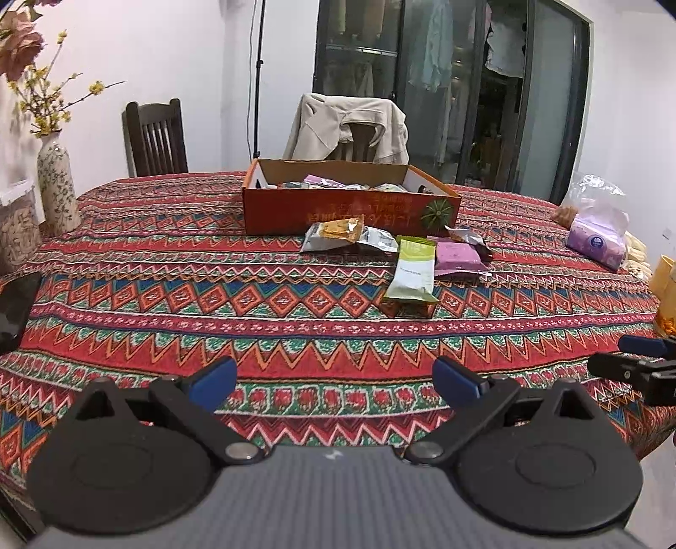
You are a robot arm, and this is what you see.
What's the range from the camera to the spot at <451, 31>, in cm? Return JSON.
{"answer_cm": 189.1}
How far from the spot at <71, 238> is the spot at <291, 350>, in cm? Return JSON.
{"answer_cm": 45.2}
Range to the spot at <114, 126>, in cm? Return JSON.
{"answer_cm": 66.5}
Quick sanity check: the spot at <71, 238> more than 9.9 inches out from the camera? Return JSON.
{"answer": true}
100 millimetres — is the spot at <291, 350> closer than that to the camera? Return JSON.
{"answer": false}
